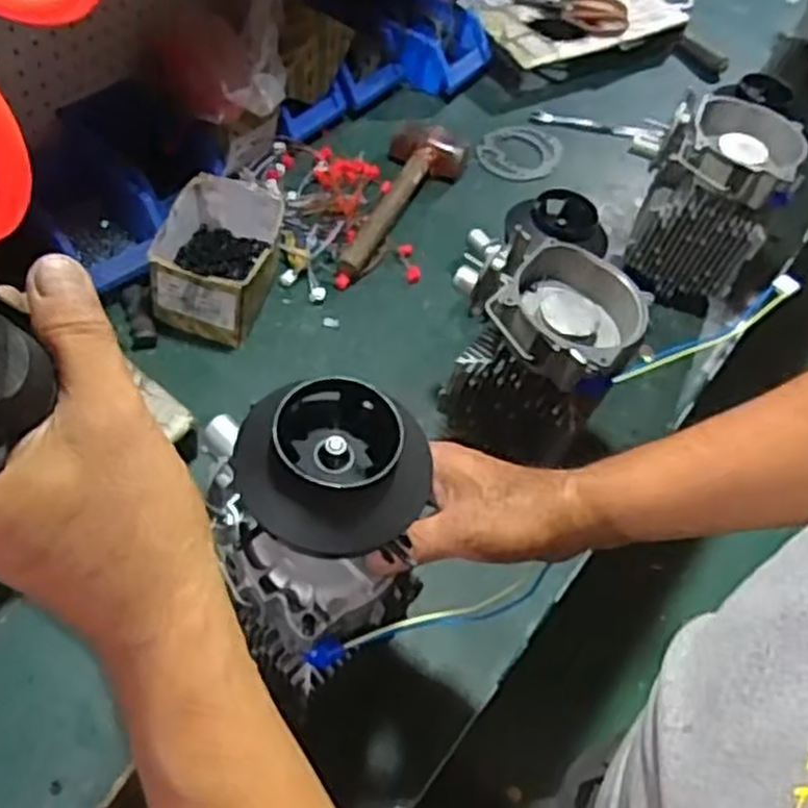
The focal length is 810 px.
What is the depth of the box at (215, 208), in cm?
87.7
